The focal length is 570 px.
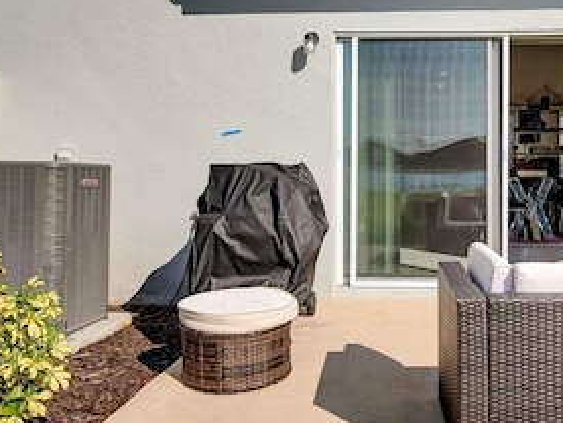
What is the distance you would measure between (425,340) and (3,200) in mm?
2851

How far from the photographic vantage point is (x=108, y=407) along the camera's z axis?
3.15 meters

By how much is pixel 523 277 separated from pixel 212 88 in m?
3.70

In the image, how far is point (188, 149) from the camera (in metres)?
5.27

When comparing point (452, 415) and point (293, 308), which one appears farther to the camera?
point (293, 308)

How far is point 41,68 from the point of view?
5.60 metres

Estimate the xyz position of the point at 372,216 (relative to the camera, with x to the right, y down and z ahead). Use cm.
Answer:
(84, 4, 509)

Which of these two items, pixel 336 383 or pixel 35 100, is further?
pixel 35 100

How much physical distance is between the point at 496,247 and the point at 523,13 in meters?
2.04

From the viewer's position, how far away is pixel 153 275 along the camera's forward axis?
213 inches

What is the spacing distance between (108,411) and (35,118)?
133 inches

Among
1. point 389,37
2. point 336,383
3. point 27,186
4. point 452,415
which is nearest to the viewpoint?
point 452,415

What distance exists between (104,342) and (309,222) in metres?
1.60

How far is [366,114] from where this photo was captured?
5037mm

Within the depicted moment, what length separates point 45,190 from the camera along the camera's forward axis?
3984 millimetres

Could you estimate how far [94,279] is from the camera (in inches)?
174

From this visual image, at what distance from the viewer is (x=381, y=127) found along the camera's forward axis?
197 inches

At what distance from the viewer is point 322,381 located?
3.23 m

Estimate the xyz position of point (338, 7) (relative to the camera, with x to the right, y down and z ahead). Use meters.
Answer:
(0.51, -1.78, 4.92)

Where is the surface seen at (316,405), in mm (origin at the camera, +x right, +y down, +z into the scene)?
(193, 966, 2916)

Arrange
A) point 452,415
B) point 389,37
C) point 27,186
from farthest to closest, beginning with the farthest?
point 389,37
point 27,186
point 452,415

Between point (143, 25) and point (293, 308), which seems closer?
point (293, 308)

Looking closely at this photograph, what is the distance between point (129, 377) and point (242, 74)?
2722mm
